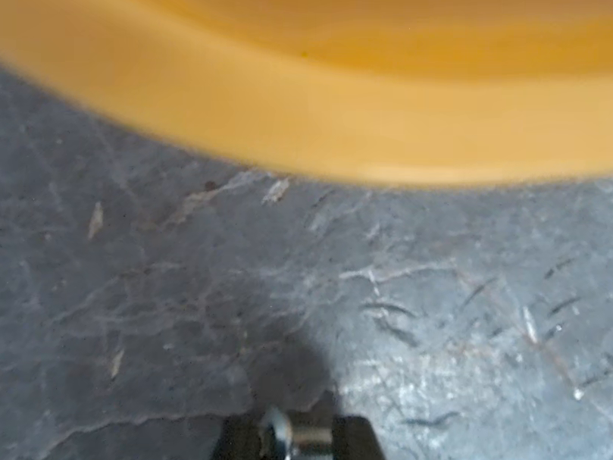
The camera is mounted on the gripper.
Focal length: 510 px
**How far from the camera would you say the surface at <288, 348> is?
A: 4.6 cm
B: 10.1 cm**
B

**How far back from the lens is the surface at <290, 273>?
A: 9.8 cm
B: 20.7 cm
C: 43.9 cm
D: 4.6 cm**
A

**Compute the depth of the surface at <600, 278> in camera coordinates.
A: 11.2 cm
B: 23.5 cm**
A

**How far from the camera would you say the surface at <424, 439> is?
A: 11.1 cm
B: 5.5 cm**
A

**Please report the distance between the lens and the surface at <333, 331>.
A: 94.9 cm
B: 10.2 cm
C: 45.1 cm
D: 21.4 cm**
B

